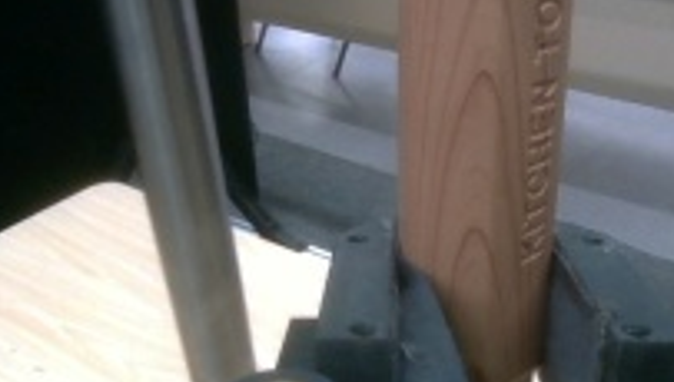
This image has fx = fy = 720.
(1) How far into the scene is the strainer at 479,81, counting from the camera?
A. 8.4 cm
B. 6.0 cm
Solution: A. 8.4 cm
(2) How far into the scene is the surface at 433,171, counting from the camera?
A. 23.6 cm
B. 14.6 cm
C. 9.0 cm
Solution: C. 9.0 cm
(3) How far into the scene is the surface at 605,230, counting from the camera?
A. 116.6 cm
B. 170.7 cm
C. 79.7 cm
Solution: B. 170.7 cm
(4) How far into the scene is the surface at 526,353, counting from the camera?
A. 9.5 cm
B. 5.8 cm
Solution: A. 9.5 cm
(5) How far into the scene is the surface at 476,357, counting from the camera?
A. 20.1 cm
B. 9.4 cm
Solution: B. 9.4 cm
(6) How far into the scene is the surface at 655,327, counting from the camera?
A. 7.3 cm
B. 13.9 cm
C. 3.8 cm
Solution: A. 7.3 cm
